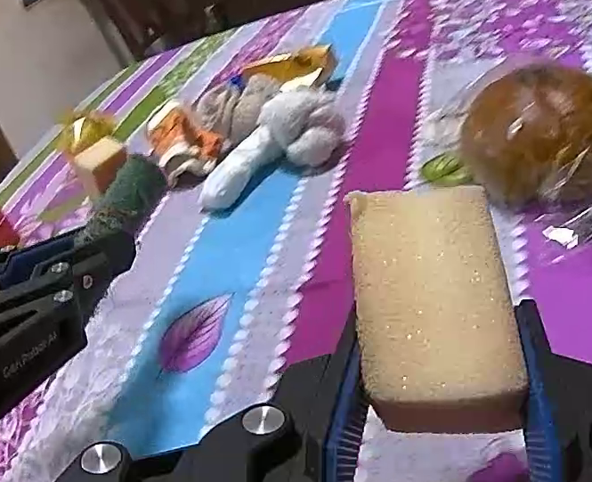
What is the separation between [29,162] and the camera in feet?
2.168

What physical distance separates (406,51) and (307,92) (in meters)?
0.155

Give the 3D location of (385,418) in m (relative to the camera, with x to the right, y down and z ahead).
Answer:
(0.016, 0.035, 0.103)

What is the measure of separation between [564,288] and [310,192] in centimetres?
17.1

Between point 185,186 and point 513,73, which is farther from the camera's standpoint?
point 185,186

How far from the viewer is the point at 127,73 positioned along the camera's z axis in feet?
2.692

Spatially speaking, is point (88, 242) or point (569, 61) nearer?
point (88, 242)

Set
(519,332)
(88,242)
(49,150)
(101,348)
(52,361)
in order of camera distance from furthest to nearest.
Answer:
(49,150)
(101,348)
(88,242)
(52,361)
(519,332)

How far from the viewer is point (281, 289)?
0.274 meters

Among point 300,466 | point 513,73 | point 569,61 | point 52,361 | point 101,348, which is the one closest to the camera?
point 300,466

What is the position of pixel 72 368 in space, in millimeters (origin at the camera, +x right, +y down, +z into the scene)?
(-133, 74, 295)

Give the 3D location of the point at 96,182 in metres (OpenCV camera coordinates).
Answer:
(-0.163, -0.042, 0.422)

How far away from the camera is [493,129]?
0.815ft

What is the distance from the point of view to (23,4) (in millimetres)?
1655

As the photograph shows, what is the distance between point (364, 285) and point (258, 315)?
0.522 feet

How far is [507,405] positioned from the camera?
3.62 inches

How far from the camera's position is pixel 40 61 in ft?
5.708

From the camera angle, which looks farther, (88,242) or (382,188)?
(382,188)

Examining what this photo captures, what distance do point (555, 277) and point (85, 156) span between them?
1.206 feet

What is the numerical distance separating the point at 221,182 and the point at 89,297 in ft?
0.517

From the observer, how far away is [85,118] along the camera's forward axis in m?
0.536

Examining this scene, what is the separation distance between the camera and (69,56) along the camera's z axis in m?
1.885
